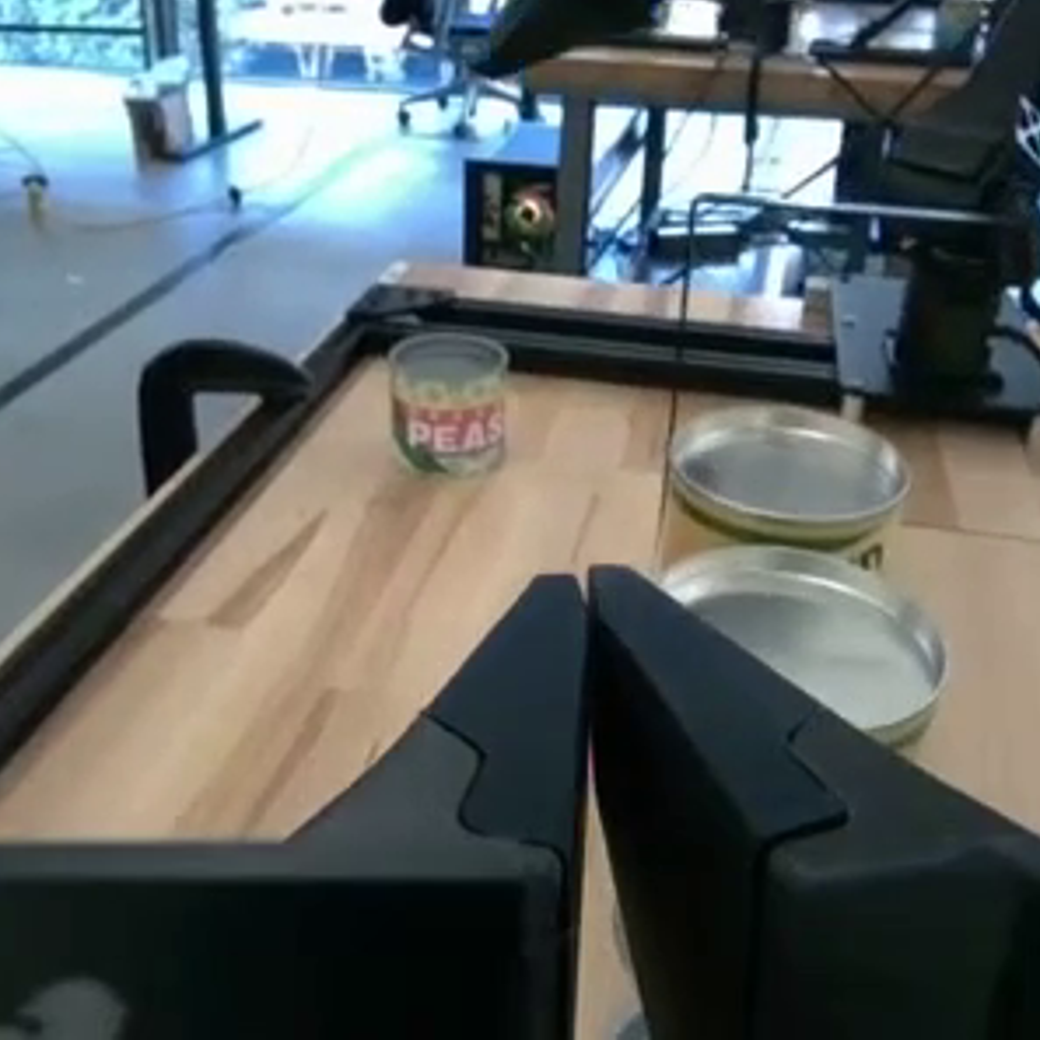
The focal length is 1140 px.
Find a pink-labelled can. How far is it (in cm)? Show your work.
Position in the image: (449, 369)
Edges: (448, 334), (448, 474)
Size in the image = 474 - 334 = 140 px
Real size ≈ 7.9 cm
Depth = focal length · real size / size in the image = 1140 · 7.9 / 140 = 64.3 cm
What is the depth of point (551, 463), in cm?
62.5
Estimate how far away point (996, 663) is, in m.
0.403
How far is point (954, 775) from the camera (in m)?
0.355
